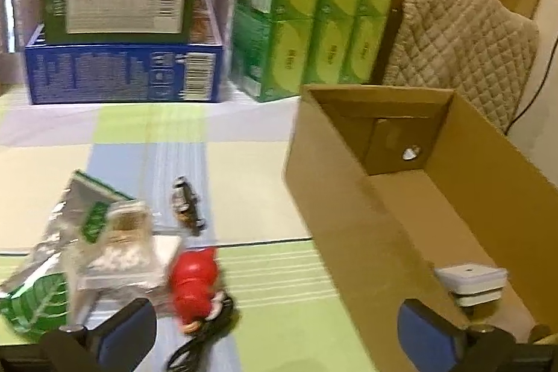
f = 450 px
To drop the cardboard box near (402, 182) out of the shot soonest, which way should the camera pan, left or right?
Answer:
left
Would a small pan to the right move the red toy near (194, 272) closer to the edge of the picture?
Answer:
yes
